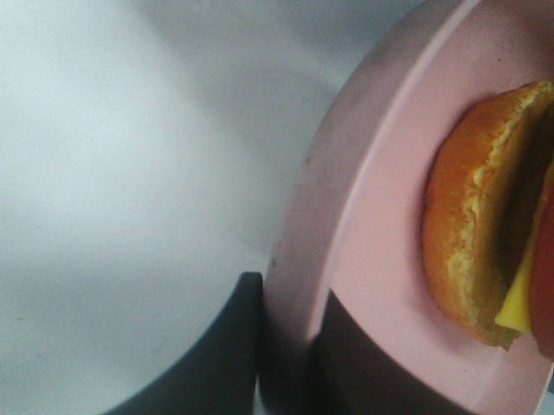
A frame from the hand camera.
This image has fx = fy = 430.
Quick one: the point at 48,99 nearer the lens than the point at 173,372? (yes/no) no
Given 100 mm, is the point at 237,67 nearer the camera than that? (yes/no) no
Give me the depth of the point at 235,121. around 242 mm
